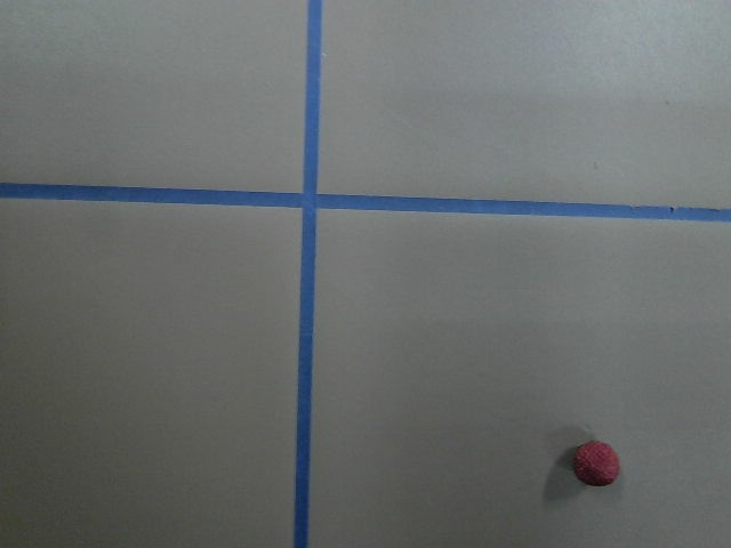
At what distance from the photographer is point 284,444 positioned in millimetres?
367

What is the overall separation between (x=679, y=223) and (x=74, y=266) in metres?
0.426

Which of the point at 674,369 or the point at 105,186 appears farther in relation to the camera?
the point at 674,369

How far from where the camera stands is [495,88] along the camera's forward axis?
37.6 cm

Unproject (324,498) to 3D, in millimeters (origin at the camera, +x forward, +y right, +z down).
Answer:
(369, -29, 154)

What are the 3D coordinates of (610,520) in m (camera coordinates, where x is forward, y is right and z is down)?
(0.388, 0.179, 0.178)

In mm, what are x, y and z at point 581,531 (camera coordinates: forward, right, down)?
(386, 157, 186)

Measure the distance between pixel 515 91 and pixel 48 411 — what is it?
1.273 ft

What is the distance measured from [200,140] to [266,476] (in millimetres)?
234

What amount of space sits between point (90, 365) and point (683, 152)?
0.445m

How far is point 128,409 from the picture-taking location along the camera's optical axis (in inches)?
14.08

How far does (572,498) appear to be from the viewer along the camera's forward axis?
0.385m

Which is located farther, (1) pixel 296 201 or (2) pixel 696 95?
(2) pixel 696 95

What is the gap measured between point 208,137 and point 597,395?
1.082 ft

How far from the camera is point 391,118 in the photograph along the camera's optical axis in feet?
1.212

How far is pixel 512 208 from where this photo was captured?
0.378 meters

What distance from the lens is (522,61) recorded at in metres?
0.377

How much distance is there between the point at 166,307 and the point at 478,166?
9.30 inches

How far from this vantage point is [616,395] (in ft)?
1.269

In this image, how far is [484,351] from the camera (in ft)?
1.238

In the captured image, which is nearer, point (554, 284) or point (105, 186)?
point (105, 186)
